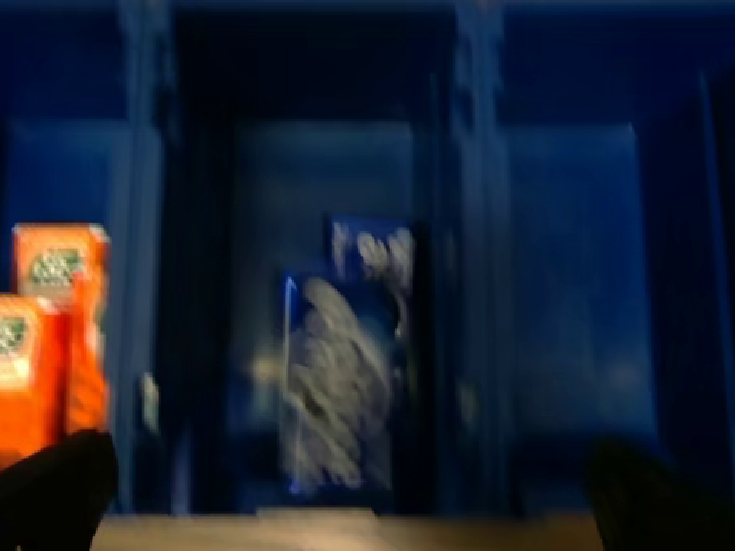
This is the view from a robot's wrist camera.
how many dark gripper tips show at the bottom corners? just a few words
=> two gripper tips
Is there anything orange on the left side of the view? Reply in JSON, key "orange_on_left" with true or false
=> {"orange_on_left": true}
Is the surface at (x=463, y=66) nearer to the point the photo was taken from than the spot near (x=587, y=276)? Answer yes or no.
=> Yes.
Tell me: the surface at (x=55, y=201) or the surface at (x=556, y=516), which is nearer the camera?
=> That's the surface at (x=556, y=516).
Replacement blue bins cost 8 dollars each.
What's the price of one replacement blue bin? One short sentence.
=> A replacement blue bin costs 8 dollars.
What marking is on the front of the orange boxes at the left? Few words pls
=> a green and white logo
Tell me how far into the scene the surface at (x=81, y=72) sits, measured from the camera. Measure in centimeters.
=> The surface at (x=81, y=72) sits about 17.9 centimeters away.
